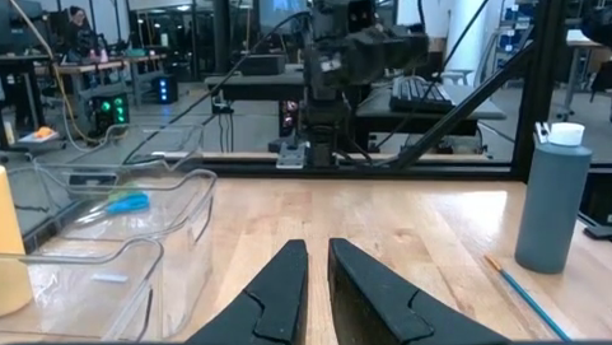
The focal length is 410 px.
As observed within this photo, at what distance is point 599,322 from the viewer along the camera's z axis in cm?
39.0

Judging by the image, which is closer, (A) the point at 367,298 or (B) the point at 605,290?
(A) the point at 367,298

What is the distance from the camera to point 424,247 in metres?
0.525

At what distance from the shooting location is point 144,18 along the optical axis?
4.898 m

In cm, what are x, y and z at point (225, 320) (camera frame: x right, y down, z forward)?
(-1.3, 2.3, 6.3)

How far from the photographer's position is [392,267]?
475 millimetres

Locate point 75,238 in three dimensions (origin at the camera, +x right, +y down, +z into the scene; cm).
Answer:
(-30.8, 8.9, 52.5)

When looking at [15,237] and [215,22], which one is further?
[215,22]

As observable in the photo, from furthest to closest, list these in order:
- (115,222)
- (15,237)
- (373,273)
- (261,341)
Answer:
1. (115,222)
2. (15,237)
3. (373,273)
4. (261,341)

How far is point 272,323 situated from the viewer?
0.062 meters

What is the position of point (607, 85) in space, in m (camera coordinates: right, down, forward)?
(3.242, -0.931, 4.690)

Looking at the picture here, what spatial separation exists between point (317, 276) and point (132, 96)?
5.180m

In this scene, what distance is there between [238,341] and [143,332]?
22.7 centimetres

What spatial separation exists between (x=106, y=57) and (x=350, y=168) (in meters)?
4.712

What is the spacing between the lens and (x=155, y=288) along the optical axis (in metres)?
0.266

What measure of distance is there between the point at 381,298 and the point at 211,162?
0.779 m

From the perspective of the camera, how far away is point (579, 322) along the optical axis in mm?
389

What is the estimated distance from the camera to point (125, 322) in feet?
0.747

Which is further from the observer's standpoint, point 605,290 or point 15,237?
point 605,290

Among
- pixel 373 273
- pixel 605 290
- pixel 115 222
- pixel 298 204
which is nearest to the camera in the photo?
pixel 373 273

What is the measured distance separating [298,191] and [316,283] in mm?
283

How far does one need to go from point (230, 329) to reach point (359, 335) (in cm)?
3.0

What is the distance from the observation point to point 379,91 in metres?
1.307
